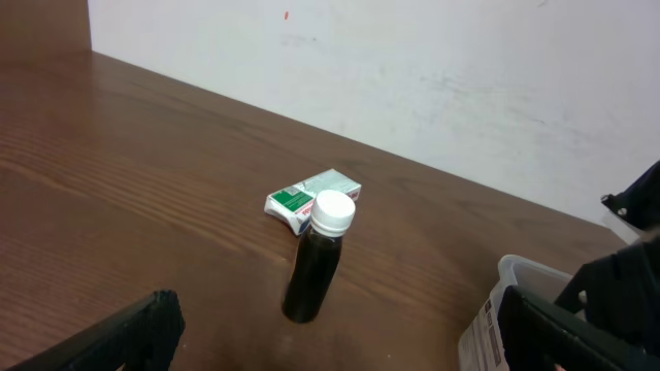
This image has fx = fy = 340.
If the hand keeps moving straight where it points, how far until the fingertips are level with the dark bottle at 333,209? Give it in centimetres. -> Approx. 12.9 centimeters
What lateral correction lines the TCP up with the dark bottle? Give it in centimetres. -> Right 0.1 centimeters
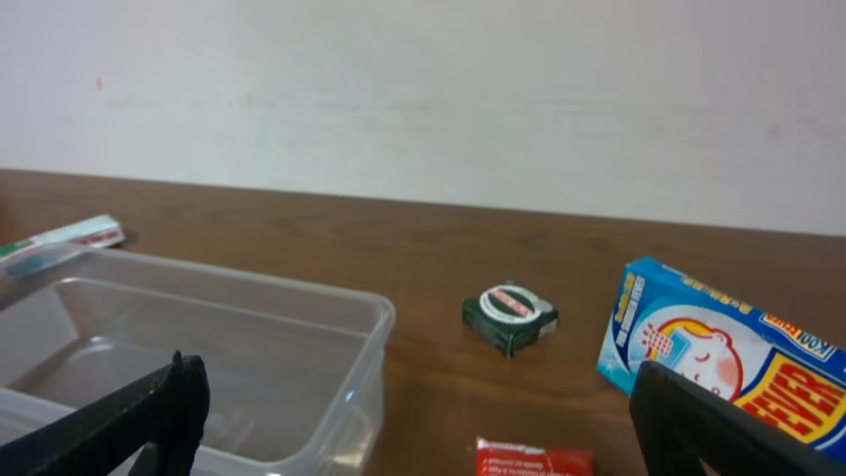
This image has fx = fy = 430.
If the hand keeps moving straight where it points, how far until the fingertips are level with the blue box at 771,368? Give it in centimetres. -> Approx. 11.6 centimeters
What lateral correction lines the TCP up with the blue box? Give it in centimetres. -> Right 19.7 centimeters
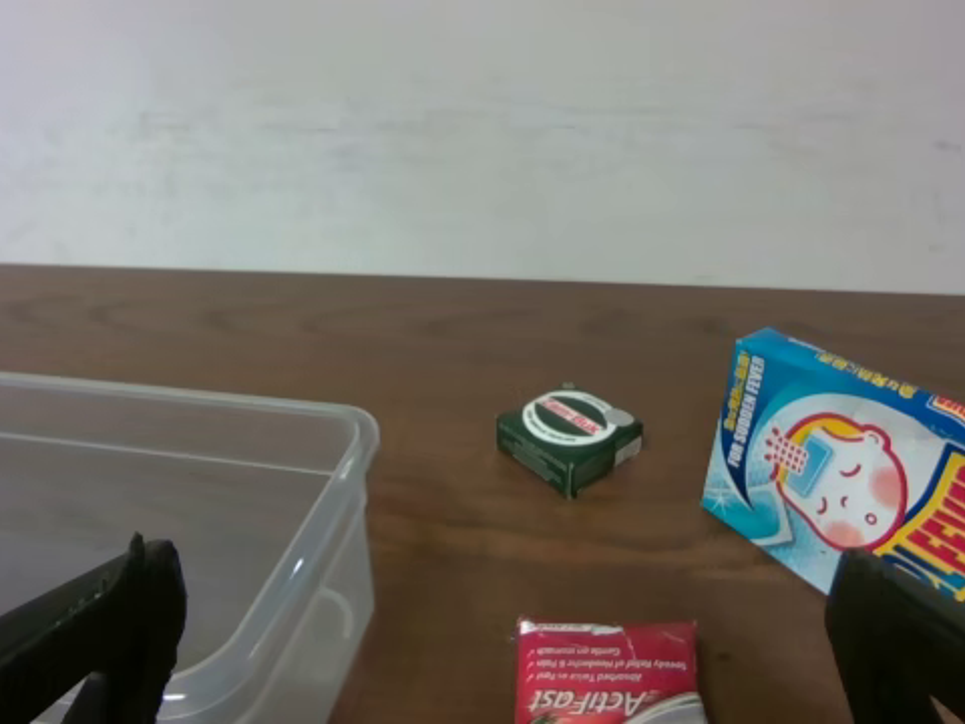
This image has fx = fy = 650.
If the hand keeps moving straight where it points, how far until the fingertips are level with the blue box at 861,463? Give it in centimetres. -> Approx. 15.8 centimeters
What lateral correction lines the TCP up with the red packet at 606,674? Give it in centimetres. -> Right 3.5 centimeters
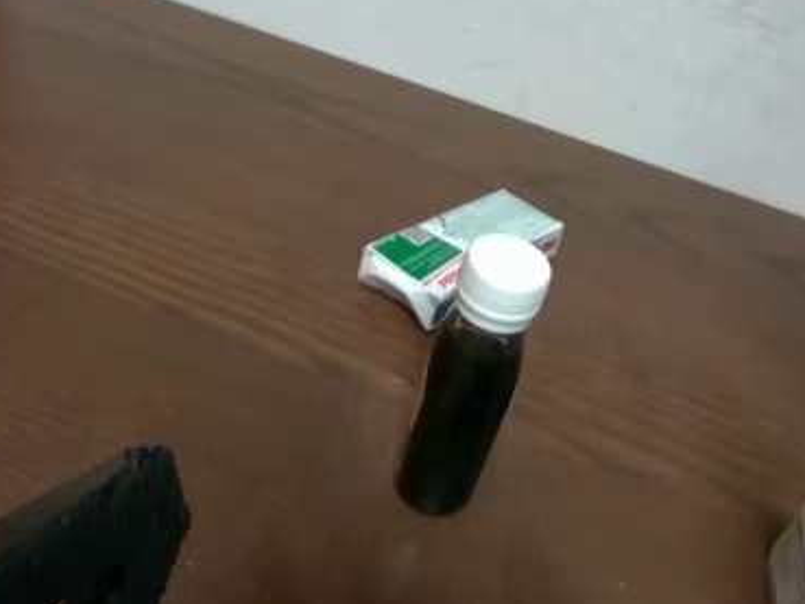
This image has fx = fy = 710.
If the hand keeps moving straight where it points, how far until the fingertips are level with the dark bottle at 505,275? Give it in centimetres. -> Approx. 12.9 centimeters
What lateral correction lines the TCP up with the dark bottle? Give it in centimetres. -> Right 0.1 centimeters
